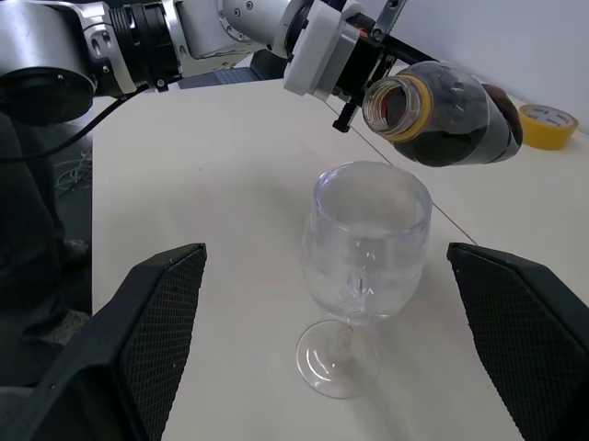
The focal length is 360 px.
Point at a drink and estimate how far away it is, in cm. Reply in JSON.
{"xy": [459, 128], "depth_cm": 18.4}
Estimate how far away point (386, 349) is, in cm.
29.6
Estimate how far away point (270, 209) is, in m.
0.421
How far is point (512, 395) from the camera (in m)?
0.074
